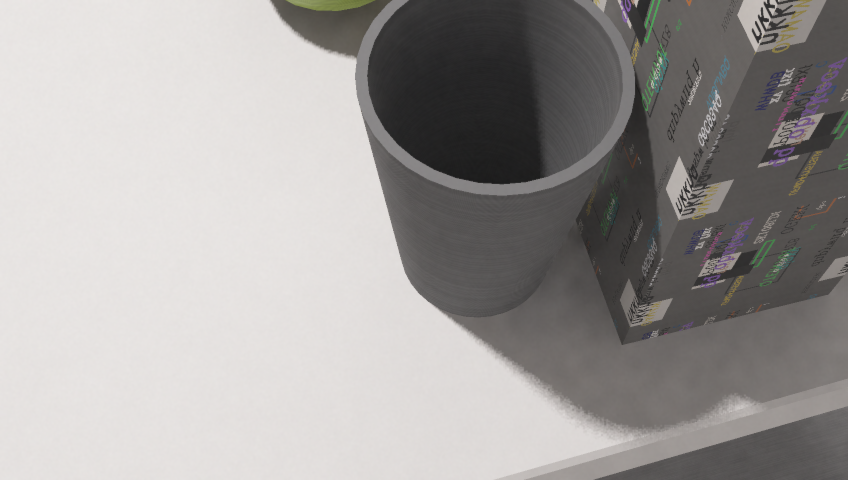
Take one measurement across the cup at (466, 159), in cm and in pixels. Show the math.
Real span ≈ 5.7 cm
Opposite edges: (374, 159), (608, 159)
Span in pixels = 608 - 374 = 234 px
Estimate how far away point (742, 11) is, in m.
0.206
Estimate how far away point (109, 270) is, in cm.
34.5
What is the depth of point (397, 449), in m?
0.319
